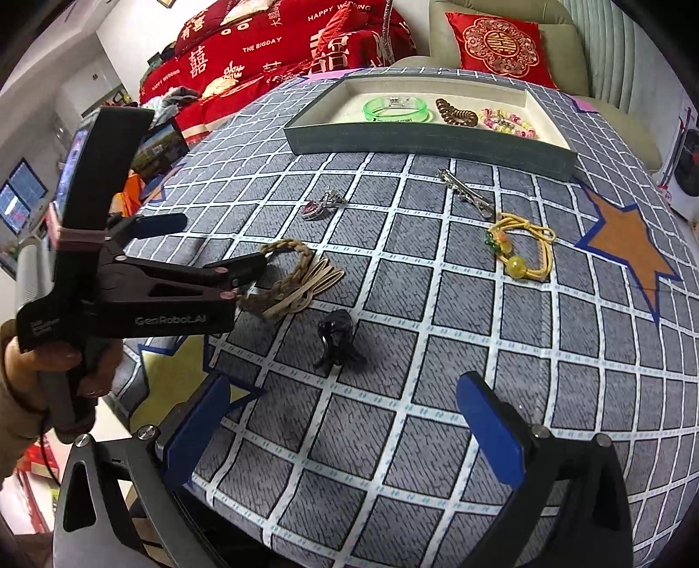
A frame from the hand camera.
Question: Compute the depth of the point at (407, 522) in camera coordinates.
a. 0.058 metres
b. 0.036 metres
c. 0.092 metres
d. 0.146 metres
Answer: c. 0.092 metres

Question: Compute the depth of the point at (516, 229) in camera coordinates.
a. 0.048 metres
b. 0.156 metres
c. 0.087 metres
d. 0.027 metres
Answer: b. 0.156 metres

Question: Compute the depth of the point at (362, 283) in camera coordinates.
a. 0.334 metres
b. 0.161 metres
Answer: b. 0.161 metres

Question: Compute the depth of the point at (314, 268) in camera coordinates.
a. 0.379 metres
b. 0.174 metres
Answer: b. 0.174 metres

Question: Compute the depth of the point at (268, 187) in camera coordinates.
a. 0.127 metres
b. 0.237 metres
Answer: b. 0.237 metres

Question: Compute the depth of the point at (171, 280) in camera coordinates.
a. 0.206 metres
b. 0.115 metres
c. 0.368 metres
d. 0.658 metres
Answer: b. 0.115 metres

